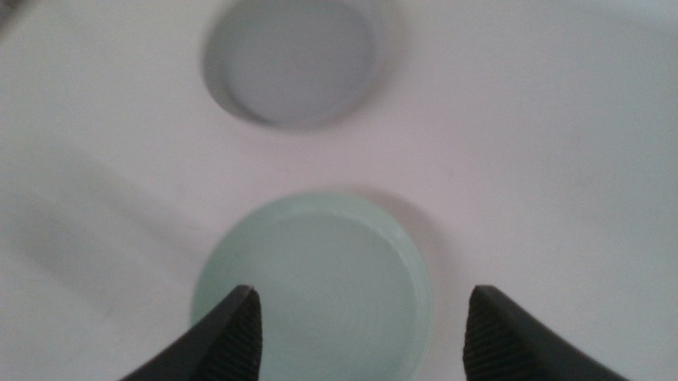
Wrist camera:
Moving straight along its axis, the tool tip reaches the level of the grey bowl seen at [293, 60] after 16 inches.
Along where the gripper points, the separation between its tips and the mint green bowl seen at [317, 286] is 9 inches.
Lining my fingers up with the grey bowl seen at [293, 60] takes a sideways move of 2 inches to the left.
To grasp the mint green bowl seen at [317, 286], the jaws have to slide left.
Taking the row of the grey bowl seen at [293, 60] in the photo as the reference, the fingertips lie below it.
